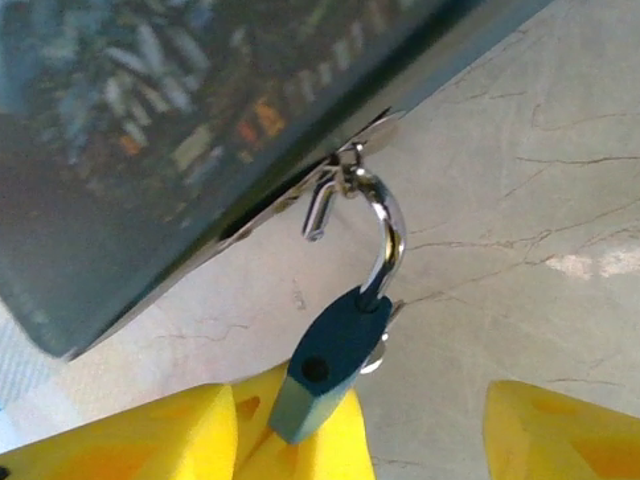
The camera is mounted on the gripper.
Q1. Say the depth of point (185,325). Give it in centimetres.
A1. Approx. 23.9 centimetres

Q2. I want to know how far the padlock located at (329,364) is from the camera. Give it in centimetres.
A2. Approx. 9.6 centimetres

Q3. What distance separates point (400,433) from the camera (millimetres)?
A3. Approx. 181 millimetres

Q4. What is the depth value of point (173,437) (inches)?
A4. Approx. 2.9 inches

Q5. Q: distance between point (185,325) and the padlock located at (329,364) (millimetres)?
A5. Approx. 157 millimetres

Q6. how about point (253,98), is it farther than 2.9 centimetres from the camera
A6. Yes

